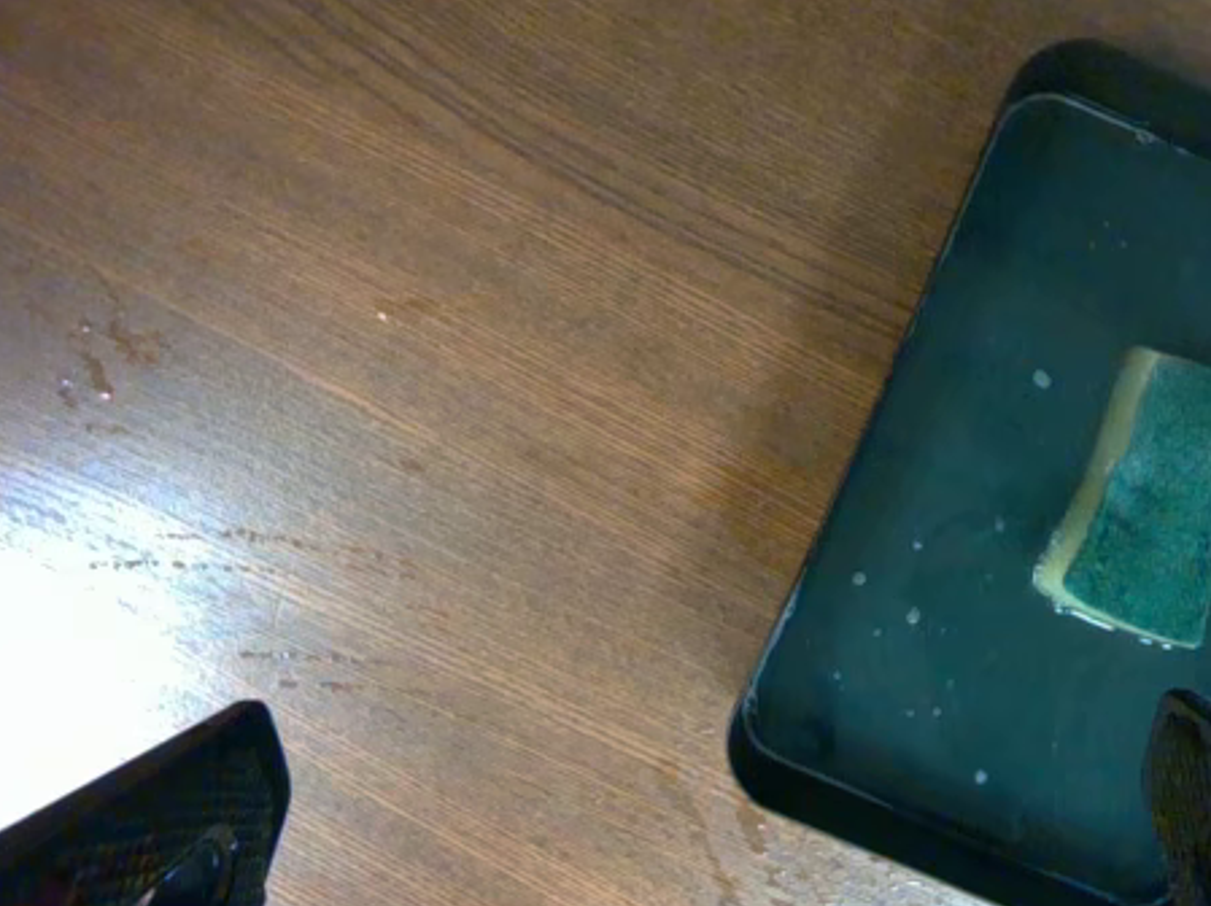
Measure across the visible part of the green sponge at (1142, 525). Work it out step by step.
Real span ≈ 9.4 cm
Edges: (1111, 628), (1192, 365)
Span in the image = √((1192 - 1111)² + (628 - 365)²) = 275 px
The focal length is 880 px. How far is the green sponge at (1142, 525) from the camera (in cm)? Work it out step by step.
Distance from the camera = focal length × real span / span in the image = 880 × 9.4 / 275 = 30.1 cm
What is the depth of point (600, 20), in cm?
31.5
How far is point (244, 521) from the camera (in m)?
0.323
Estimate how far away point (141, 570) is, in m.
0.324
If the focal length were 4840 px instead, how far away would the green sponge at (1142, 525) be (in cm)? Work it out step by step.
Distance from the camera = focal length × real span / span in the image = 4840 × 9.4 / 275 = 165.4 cm
